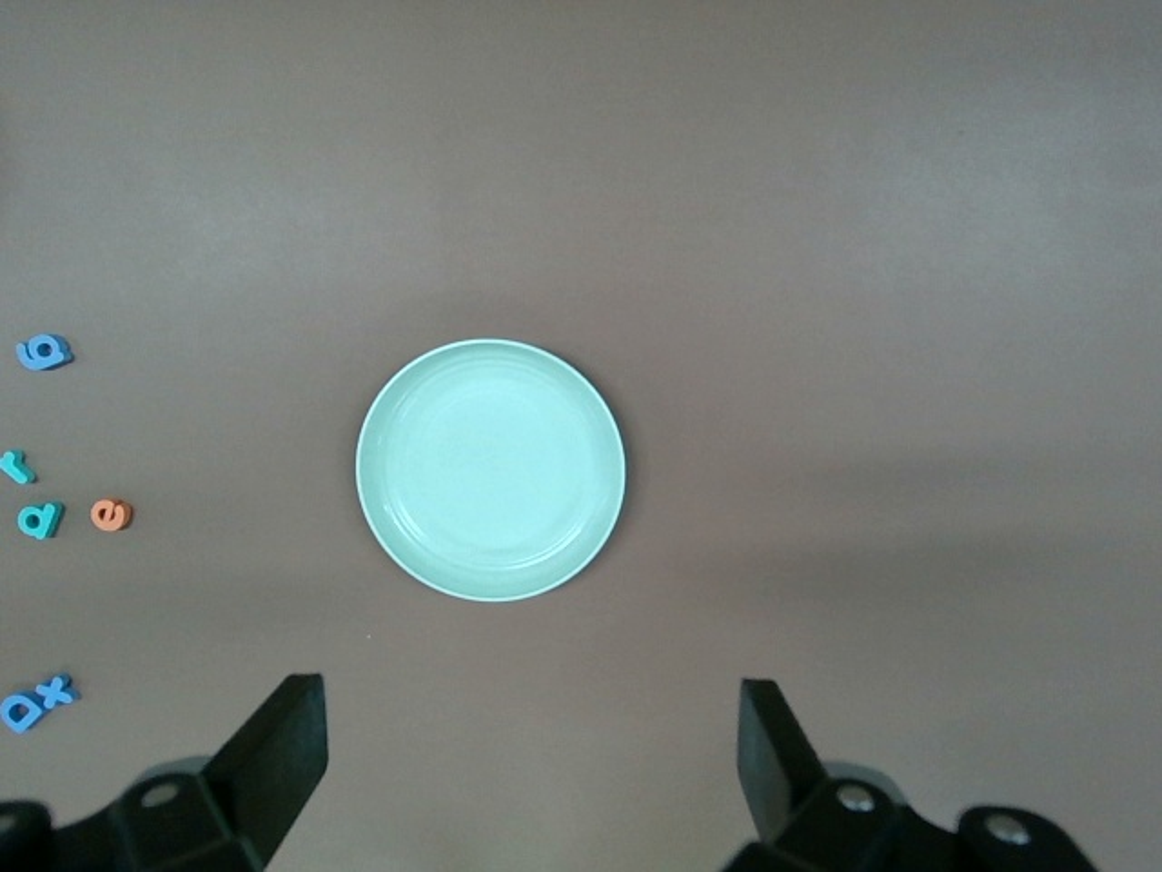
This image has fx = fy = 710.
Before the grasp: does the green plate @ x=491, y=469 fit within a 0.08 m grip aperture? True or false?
False
